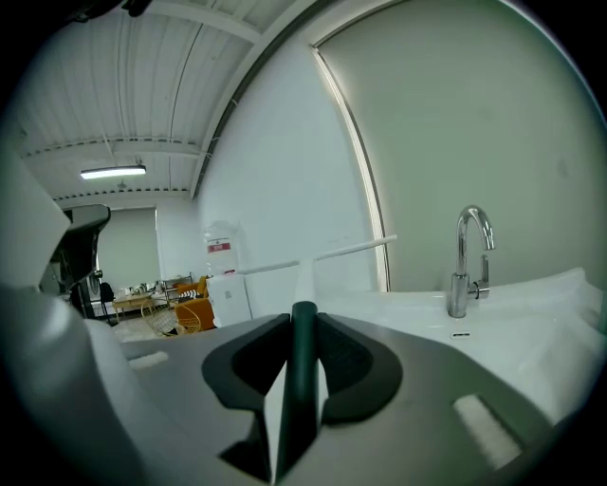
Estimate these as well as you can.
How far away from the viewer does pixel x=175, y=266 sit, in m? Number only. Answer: 2.742
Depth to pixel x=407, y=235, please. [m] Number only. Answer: 0.494
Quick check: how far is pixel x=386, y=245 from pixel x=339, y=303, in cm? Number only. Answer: 31.1
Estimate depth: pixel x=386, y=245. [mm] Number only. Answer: 557
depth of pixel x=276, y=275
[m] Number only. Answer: 0.837
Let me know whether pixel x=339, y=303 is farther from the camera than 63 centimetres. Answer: Nope.
